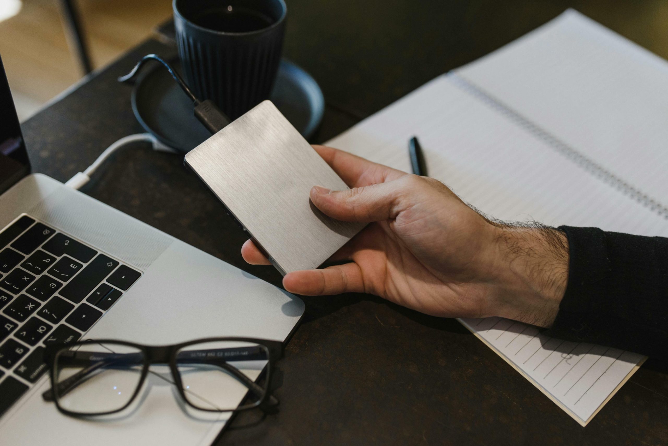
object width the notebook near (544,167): 30 cm.
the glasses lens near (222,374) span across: 5 cm.
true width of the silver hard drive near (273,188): 7 cm.
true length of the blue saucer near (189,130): 16 cm.
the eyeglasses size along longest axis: 12 cm.
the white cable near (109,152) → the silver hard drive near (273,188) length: 16 cm.
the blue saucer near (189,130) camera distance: 43 cm.
